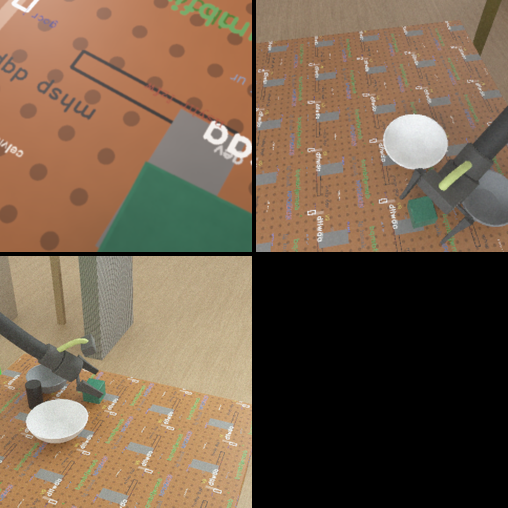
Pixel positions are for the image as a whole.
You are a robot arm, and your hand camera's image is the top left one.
viewer distance to pixel (32, 64)	17 cm
depth at pixel (35, 209)	15 cm
lens-to-pixel (217, 5) distance	18 cm
pixel (80, 212) vs pixel (151, 63) closest	pixel (80, 212)
